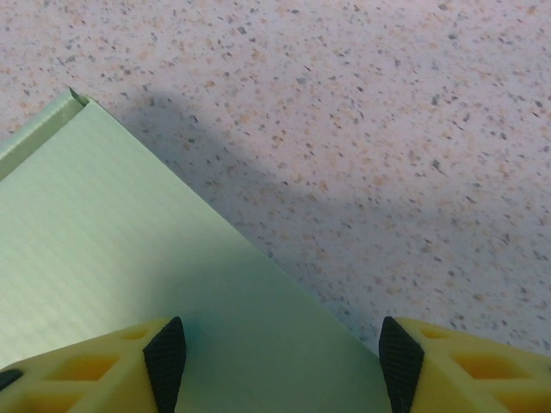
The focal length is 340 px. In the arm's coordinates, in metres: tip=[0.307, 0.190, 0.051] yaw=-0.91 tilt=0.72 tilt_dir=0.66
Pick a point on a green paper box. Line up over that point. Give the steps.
Green paper box: pixel (113, 259)
Going straight down, the gripper lands at: (281, 334)
Gap right in the picture ≈ -0.050 m
Gap up in the picture ≈ 0.021 m
Picture right, in the arm's axes = (cos(yaw), sin(yaw)) = (cos(-0.91), sin(-0.91)) = (0.614, -0.790)
Picture up, in the arm's axes = (-sin(yaw), cos(yaw)) = (0.790, 0.614)
Move = gap right × picture right + gap up × picture up = -0.050 × (0.614, -0.790) + 0.021 × (0.790, 0.614) = (-0.014, 0.052) m
Goal = tip + move = (0.307, 0.190) + (-0.014, 0.052) = (0.293, 0.242) m
Distance to move = √((-0.014)² + 0.052²) = 0.054 m
Lined up to begin with (within 0.02 m)? 0.054 ≥ 0.02, so no
